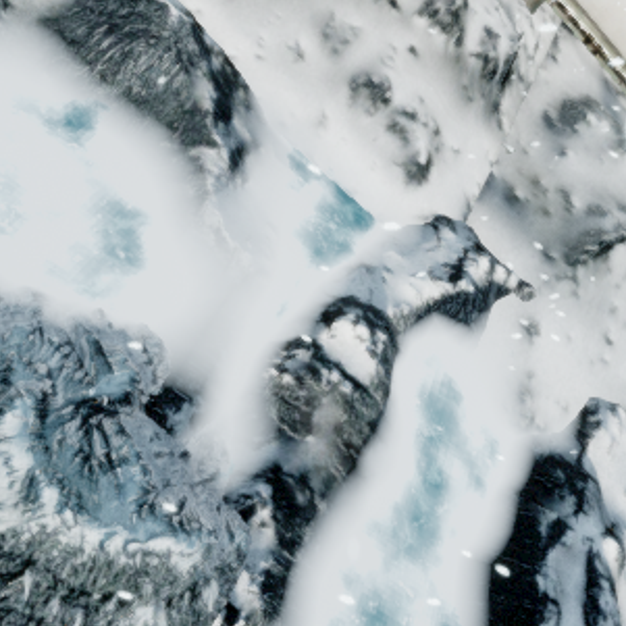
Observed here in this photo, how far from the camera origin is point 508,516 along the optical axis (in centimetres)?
610

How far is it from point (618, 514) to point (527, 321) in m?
2.34

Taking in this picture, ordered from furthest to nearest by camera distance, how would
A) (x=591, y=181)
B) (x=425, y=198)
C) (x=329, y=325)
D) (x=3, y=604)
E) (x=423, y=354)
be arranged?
1. (x=591, y=181)
2. (x=425, y=198)
3. (x=423, y=354)
4. (x=329, y=325)
5. (x=3, y=604)

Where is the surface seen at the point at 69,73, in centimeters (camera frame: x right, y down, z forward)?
(-182, -186, 553)

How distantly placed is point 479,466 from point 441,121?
3909mm

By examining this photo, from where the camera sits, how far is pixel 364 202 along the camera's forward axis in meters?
6.91

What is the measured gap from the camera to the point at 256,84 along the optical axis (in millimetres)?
6634

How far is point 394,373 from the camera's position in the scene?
6142mm

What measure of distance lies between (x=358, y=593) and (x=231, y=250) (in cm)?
290

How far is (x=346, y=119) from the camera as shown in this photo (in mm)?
6950

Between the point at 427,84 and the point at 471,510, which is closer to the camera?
the point at 471,510

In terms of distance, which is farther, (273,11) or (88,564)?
(273,11)

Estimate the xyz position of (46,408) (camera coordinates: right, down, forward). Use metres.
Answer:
(-1.40, 0.51, 4.01)

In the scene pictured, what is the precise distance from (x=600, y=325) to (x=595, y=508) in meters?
2.44

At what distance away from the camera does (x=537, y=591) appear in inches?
216

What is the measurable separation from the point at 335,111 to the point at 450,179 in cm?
157

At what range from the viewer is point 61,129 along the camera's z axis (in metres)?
5.53

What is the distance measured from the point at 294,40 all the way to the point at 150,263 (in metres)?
2.93

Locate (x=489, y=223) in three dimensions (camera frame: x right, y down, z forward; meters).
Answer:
(2.14, -1.08, 7.72)

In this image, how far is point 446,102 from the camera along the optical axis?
763 cm

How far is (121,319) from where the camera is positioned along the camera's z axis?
5.07 metres

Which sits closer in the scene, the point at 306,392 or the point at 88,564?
the point at 88,564

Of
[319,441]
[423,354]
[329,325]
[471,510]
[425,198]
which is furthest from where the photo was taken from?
[425,198]
